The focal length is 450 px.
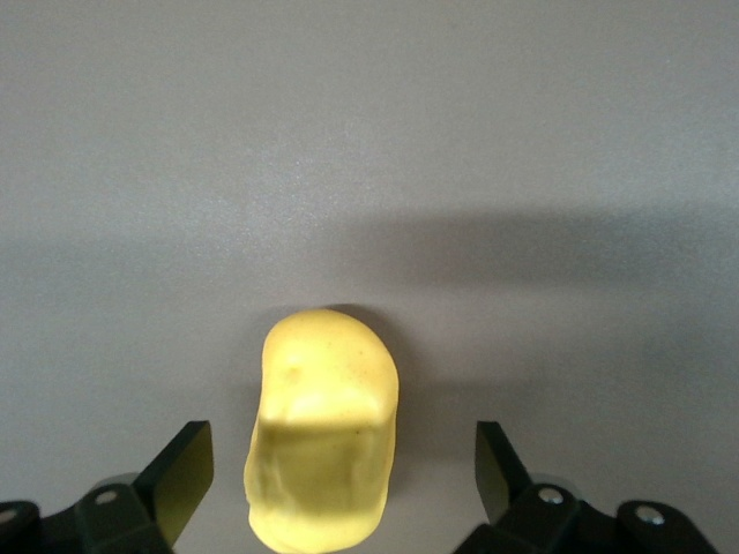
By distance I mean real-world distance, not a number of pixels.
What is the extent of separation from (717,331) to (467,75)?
139 mm

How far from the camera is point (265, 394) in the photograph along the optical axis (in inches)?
6.11

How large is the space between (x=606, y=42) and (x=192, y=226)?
17.9 cm

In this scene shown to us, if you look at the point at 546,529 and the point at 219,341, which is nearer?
the point at 546,529

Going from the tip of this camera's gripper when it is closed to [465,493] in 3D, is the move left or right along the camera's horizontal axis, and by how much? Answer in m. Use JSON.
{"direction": "right", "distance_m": 0.050}

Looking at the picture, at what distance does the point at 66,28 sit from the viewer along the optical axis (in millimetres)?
188

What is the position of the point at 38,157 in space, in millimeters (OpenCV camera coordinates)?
(-147, -55, 195)

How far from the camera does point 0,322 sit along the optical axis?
0.204 metres

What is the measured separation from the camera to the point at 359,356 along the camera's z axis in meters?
0.152

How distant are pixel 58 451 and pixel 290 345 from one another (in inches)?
5.60

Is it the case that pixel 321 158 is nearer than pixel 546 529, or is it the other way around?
pixel 546 529

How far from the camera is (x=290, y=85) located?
0.593 feet

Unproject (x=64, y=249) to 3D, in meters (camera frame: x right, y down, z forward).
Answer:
(-0.137, -0.014, 0.197)

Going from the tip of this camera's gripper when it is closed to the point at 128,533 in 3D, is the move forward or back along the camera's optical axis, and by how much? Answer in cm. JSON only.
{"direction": "back", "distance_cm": 7.9}

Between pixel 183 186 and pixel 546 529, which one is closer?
pixel 546 529

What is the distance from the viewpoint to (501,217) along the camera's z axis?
0.177 m

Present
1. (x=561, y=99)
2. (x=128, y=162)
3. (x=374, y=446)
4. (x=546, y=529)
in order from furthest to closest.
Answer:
(x=128, y=162) → (x=561, y=99) → (x=374, y=446) → (x=546, y=529)

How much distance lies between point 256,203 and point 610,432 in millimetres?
172

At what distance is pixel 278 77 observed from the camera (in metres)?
0.181

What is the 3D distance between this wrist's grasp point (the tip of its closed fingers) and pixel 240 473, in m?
0.063

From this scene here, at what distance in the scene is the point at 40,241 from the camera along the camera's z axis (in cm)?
19.8

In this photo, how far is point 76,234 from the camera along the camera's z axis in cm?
19.6

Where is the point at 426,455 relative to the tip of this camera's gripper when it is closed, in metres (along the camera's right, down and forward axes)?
(0.033, 0.011, 0.024)

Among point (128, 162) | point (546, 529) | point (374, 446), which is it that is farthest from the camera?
point (128, 162)

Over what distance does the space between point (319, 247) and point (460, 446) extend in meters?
0.101

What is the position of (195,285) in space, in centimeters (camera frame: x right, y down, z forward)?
(-7.6, 0.2, 19.2)

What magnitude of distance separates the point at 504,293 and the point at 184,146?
0.146 meters
